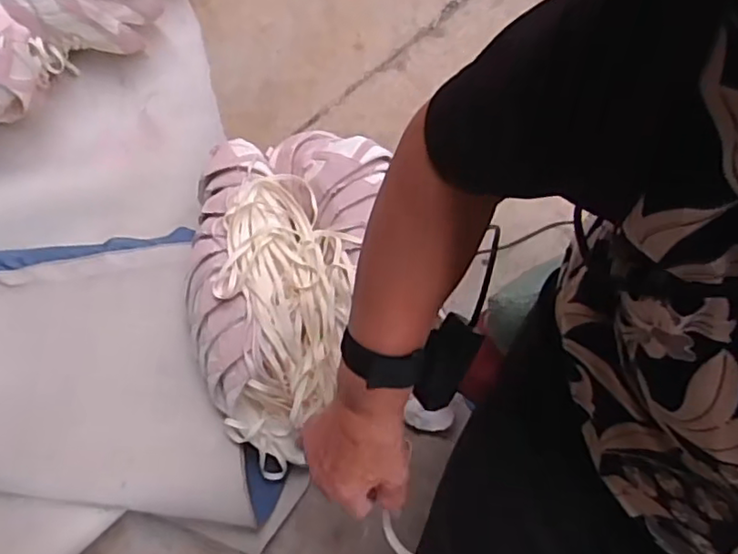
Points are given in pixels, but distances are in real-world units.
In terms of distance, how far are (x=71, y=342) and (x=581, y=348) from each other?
0.72 metres

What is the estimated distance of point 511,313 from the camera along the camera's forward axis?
1.847 ft

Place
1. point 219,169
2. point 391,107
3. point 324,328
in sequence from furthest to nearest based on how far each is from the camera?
1. point 391,107
2. point 219,169
3. point 324,328

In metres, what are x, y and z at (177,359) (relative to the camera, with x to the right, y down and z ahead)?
(-0.261, 0.112, 0.838)

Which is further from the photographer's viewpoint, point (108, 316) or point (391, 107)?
point (391, 107)

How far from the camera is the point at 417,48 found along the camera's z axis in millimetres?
1025

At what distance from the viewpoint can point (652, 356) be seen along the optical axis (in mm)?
288

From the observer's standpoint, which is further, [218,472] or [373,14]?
[373,14]

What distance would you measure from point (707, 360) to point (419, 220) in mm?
178

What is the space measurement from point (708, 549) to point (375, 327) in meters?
0.24

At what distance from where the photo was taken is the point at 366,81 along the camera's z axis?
1.03m

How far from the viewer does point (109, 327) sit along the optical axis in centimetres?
85.8

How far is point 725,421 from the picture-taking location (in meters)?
0.28

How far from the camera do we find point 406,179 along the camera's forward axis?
376 millimetres

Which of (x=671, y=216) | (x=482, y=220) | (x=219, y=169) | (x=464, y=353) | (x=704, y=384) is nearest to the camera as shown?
(x=671, y=216)

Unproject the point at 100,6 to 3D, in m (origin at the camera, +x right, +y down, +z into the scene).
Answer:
(-0.410, -0.413, 0.940)

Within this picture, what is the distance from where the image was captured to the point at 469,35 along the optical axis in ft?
3.30

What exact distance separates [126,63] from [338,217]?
0.51 meters

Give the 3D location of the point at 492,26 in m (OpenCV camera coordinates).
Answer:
(0.201, -0.406, 0.997)

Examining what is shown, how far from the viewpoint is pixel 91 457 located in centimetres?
77.5

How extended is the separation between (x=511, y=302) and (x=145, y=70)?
2.543 feet

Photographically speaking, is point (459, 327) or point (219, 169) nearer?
point (459, 327)

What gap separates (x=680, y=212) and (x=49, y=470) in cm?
79.0
